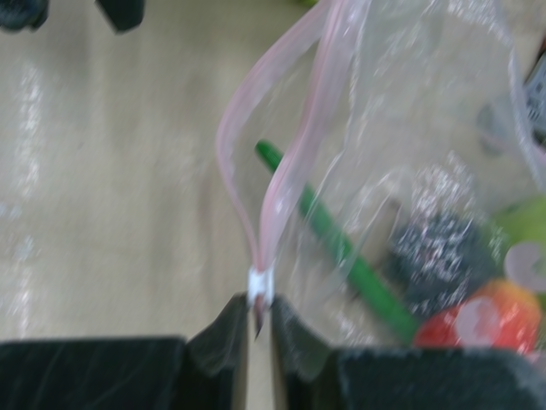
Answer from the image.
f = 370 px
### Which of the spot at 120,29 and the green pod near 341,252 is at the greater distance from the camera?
The green pod near 341,252.

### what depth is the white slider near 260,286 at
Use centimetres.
About 13 centimeters.

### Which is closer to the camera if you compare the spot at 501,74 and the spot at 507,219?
The spot at 507,219.

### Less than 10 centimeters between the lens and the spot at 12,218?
No.

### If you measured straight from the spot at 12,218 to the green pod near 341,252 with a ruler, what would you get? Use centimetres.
About 20 centimeters.

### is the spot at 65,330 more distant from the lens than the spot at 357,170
No.

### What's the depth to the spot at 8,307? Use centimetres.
About 20 centimeters.

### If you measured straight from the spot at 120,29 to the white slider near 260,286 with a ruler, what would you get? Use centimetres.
About 14 centimeters.

